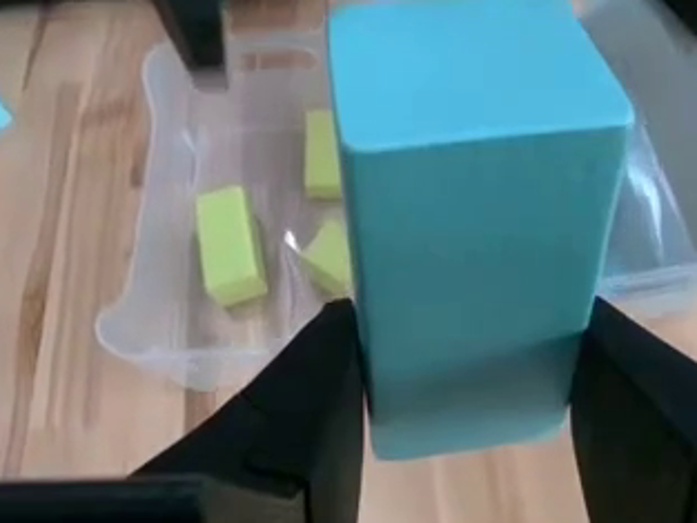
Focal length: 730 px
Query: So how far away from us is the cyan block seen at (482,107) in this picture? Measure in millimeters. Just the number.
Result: 75
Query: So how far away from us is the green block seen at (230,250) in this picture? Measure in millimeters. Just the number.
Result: 408
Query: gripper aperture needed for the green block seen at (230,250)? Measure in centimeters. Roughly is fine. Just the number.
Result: 3
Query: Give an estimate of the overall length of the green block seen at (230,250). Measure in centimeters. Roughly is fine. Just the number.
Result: 7
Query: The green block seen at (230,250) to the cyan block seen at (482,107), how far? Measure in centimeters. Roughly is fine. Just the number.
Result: 35
